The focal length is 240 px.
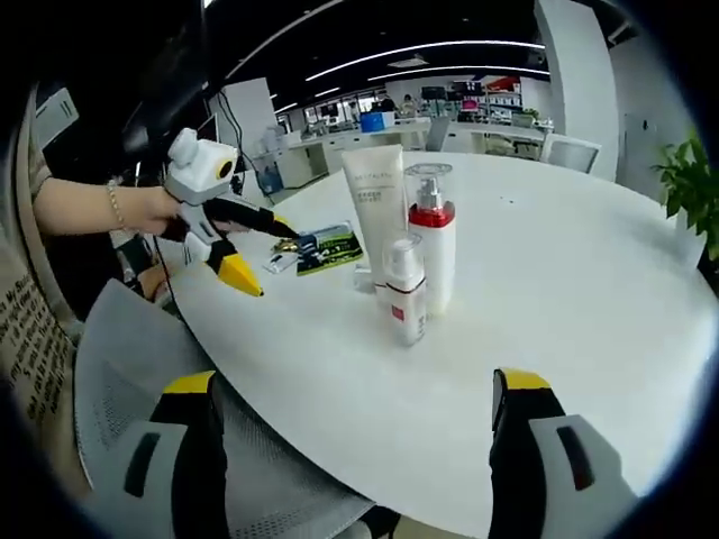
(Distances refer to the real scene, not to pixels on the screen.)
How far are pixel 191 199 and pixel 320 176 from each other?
3931 mm

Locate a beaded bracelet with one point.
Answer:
(114, 204)

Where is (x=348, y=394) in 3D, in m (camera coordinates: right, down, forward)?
(-0.008, 0.122, 0.207)

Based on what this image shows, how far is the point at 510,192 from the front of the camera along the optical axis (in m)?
0.50

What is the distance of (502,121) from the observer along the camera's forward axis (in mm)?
3419

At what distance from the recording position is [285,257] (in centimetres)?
44.5

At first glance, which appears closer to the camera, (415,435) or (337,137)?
(415,435)

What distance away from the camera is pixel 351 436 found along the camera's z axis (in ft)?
0.56

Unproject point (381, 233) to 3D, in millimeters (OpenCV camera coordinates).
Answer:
(24, -36, 233)

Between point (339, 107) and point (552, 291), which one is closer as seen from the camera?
point (552, 291)

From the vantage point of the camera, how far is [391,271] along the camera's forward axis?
19.3cm

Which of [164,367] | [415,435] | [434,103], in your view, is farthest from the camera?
[434,103]

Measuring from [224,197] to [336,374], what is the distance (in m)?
0.25

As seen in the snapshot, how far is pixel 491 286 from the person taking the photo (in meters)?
0.28

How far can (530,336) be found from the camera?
20.1cm

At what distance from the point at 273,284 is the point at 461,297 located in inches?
11.56

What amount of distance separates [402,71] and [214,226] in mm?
6212

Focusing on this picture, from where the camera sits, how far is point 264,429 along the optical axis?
7.46 inches
